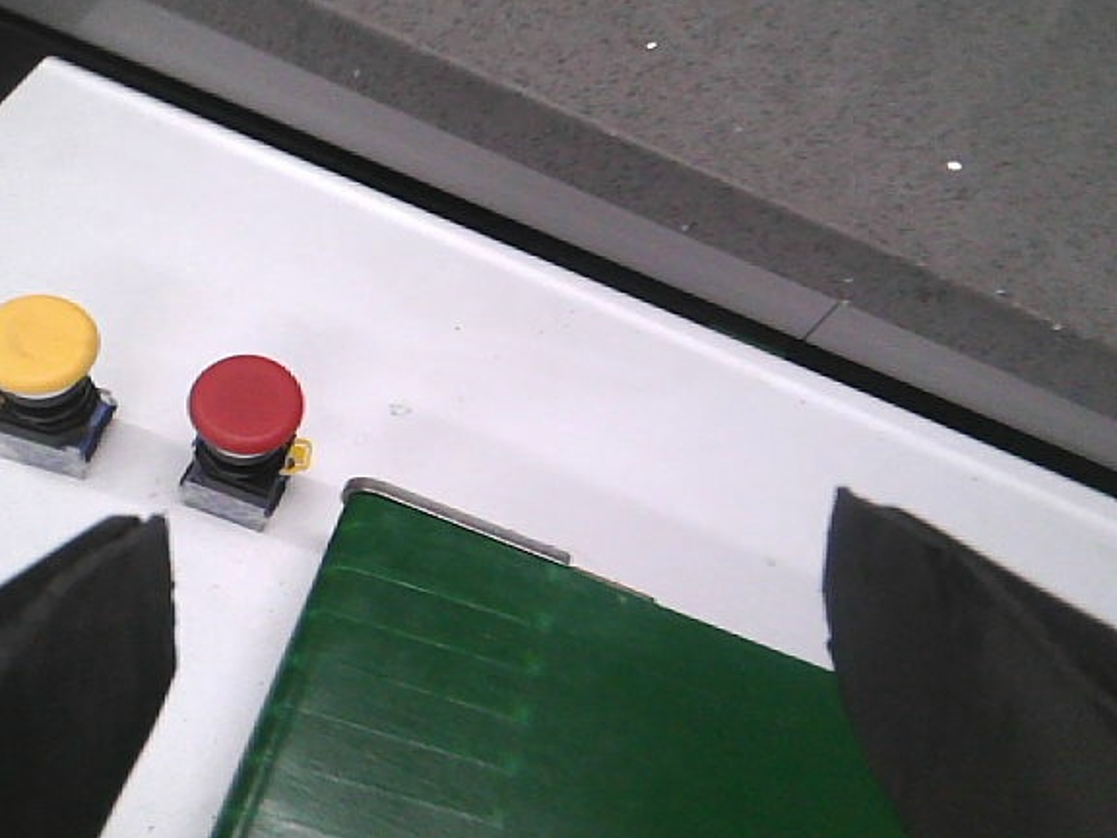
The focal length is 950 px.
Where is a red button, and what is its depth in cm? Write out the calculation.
Position in the image: (245, 404)
Opposite edges: (189, 405), (303, 405)
Apparent span = 303 - 189 = 114 px
Real span ≈ 3.7 cm
Depth = focal length × real span / apparent span = 950 × 3.7 / 114 = 30.8 cm
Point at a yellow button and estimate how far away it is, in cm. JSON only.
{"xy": [37, 342], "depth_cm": 31.5}
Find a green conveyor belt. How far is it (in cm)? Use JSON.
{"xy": [481, 701], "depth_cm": 29.8}
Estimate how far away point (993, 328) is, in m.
0.439
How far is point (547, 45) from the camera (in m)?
0.436
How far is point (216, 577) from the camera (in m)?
0.360
